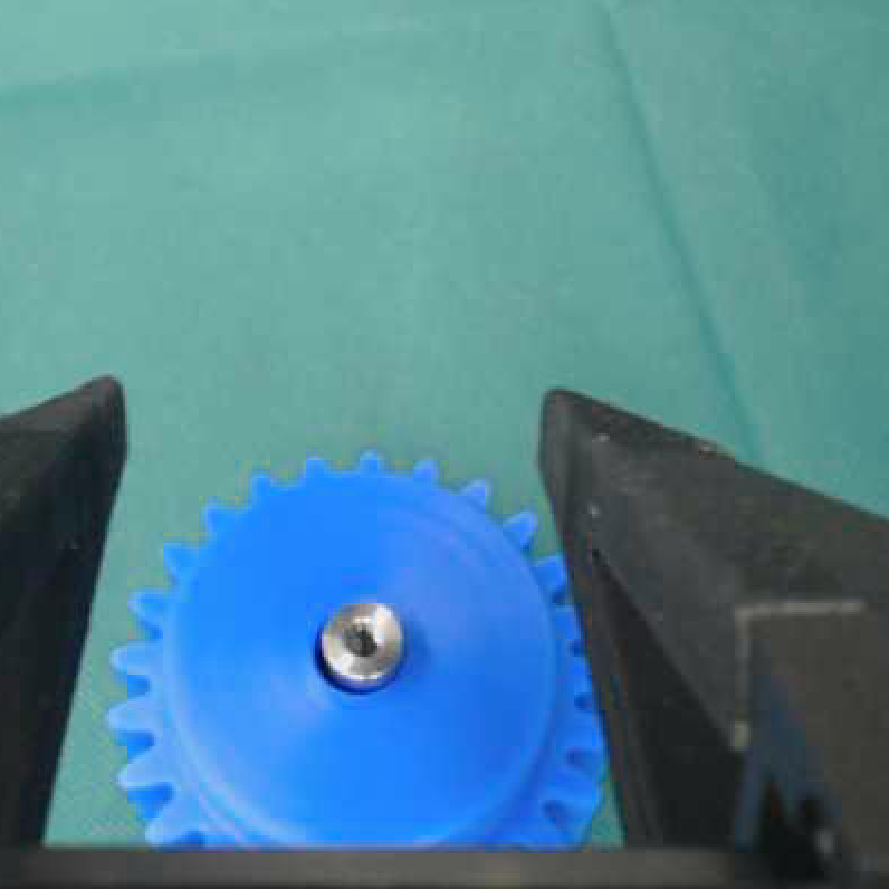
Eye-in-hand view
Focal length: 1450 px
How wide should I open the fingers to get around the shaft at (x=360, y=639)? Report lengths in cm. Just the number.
1.3
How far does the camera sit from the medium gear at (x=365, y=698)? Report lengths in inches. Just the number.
8.3
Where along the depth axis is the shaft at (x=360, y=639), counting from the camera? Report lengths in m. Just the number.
0.213
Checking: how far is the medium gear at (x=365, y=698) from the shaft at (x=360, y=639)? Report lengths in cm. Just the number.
0.8
